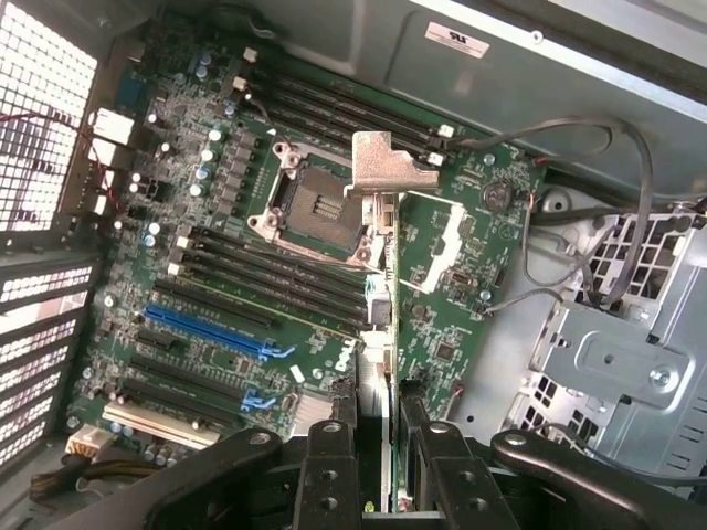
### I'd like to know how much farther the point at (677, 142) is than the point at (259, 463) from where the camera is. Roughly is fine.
13 cm.

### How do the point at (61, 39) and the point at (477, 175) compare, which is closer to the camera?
The point at (61, 39).

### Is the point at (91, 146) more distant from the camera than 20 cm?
Yes.

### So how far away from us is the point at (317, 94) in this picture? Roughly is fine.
31 cm.

